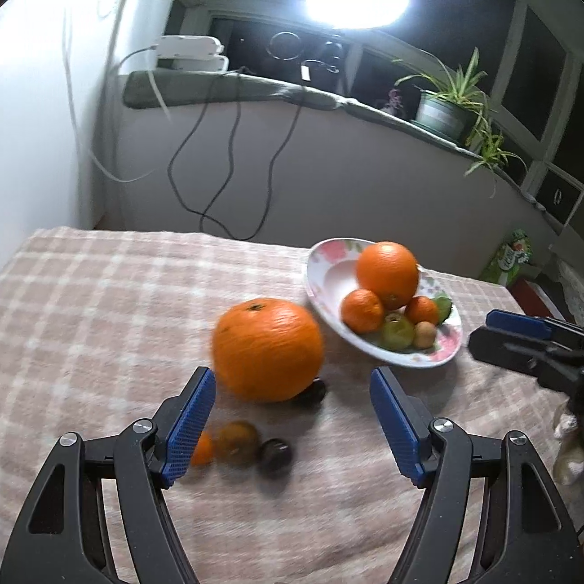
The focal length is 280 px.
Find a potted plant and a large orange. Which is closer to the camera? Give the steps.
Potted plant: at (451, 110), depth ≈ 49.0 cm
Large orange: at (267, 347), depth ≈ 15.3 cm
Compare the depths: 15.3 < 49.0
Closer to the camera: large orange
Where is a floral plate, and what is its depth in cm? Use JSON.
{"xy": [329, 270], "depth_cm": 28.6}
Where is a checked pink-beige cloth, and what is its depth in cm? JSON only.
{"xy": [92, 327], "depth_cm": 18.4}
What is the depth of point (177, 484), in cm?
12.7
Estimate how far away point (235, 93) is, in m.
0.39
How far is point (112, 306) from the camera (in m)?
0.20
